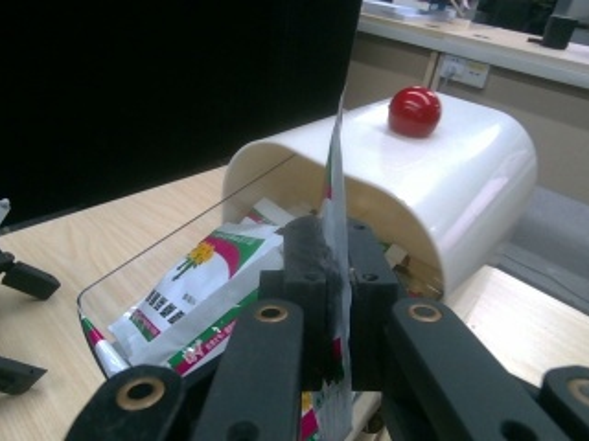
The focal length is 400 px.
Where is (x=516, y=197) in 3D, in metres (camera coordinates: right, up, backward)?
(0.120, 0.012, -0.217)

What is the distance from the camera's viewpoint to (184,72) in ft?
2.705

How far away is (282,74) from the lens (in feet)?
3.471

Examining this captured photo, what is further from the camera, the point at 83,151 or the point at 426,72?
the point at 426,72

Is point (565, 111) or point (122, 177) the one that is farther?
point (565, 111)

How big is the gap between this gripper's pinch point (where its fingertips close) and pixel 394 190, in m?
0.055

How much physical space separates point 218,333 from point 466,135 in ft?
0.523

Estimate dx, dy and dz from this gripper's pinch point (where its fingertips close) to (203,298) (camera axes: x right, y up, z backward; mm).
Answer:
(-45, -26, -54)

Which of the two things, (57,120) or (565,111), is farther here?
(565,111)

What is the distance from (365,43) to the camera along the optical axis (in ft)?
5.545

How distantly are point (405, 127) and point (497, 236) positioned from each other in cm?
7.2

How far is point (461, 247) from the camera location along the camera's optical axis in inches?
6.28

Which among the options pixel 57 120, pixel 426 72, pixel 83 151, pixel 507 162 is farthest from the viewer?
pixel 426 72

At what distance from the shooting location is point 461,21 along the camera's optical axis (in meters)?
1.716

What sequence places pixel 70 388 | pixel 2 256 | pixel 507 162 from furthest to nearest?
pixel 2 256 > pixel 70 388 > pixel 507 162

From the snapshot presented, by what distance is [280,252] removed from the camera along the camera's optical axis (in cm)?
16.9

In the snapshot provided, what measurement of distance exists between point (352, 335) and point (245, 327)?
0.024m

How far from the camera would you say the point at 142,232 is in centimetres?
45.3

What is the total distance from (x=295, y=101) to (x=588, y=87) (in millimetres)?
872

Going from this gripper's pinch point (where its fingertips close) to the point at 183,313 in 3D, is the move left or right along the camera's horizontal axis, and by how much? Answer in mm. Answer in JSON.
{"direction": "left", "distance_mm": 54}

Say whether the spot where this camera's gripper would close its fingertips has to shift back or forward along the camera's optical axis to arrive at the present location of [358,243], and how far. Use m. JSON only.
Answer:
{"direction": "back", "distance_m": 0.018}

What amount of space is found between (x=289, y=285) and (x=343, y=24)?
1.263 meters

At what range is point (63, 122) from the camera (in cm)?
67.1

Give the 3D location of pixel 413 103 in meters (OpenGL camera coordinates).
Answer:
(0.057, 0.056, -0.191)

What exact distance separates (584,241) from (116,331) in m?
2.027

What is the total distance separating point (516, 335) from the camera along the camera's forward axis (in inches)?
15.21

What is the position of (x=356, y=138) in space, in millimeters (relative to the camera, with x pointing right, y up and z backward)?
(29, 39, -191)
